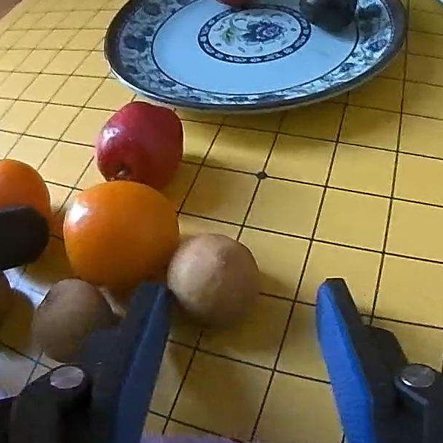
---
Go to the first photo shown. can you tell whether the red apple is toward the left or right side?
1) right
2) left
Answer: 2)
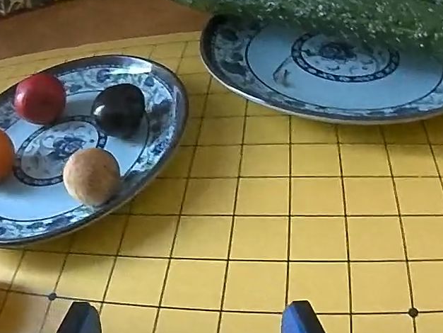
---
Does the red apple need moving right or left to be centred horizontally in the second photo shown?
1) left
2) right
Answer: 2)
